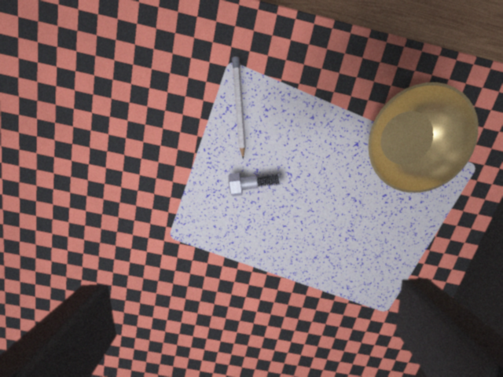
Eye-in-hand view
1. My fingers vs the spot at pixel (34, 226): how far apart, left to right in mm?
left 288 mm
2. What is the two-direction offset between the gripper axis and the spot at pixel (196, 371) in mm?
left 87 mm, down 323 mm
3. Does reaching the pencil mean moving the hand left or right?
left
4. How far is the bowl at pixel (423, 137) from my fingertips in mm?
330 mm
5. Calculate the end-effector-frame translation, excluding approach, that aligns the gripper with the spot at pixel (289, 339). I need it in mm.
right 57 mm, down 263 mm
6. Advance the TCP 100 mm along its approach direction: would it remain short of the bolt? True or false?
true
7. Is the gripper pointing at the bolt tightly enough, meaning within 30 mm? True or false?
true
